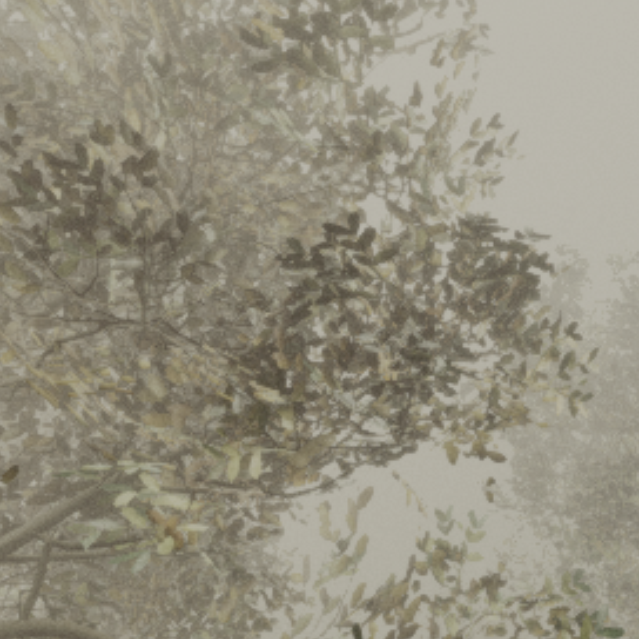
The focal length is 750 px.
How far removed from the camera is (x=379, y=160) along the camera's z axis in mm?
5947

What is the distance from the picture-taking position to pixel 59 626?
20.4ft

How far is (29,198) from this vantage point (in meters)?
4.64

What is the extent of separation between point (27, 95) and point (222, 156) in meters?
1.42

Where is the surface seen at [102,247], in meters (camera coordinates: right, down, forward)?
(-1.18, -0.39, 4.75)

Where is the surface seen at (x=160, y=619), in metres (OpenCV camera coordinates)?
(-1.56, 3.14, 8.08)

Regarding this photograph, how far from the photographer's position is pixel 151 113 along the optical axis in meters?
5.23

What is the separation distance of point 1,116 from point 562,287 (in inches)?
540

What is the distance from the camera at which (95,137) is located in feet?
14.6

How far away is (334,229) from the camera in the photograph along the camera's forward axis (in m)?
4.33

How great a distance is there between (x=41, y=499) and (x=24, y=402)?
50.9 inches

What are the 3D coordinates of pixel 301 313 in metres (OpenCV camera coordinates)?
(-0.06, -0.02, 4.98)

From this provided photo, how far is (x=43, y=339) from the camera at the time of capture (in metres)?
6.45

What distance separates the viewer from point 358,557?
7559 mm

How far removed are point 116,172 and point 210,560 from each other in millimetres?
3513

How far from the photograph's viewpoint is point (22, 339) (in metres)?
5.98
